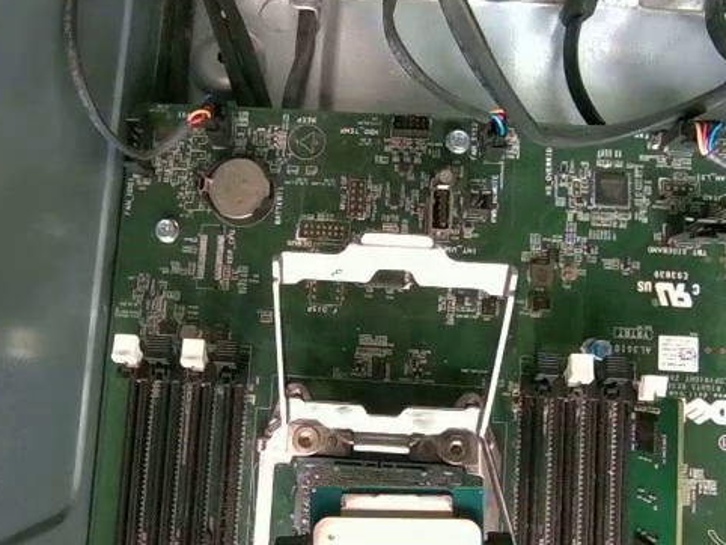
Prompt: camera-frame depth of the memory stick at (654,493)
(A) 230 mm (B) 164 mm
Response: B

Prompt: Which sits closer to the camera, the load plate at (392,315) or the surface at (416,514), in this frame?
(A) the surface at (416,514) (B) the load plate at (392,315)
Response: A

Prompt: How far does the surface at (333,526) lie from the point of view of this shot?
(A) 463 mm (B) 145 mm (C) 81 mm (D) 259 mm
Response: B

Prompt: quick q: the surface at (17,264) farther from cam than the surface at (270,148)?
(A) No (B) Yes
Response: A

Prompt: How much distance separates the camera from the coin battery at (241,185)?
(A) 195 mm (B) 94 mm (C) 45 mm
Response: A

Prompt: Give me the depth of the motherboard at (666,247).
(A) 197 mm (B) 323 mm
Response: A

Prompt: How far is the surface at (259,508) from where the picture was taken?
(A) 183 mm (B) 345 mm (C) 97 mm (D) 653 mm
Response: A

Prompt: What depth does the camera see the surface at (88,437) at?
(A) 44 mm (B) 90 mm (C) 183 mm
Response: C

